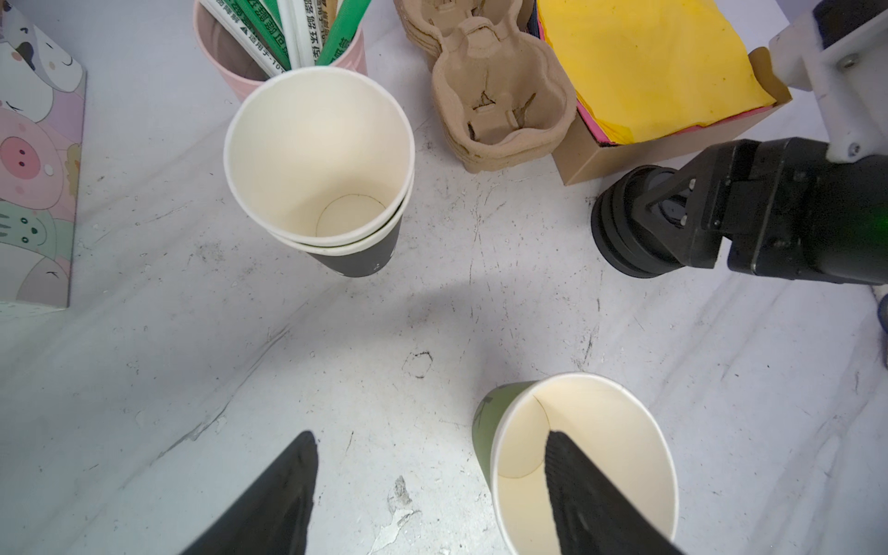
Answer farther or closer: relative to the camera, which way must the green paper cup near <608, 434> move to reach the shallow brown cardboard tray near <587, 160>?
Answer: farther
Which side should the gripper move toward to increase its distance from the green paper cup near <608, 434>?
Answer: left
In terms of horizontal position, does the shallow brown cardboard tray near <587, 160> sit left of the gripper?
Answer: no
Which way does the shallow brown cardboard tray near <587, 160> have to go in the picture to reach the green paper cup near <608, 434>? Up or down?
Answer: down
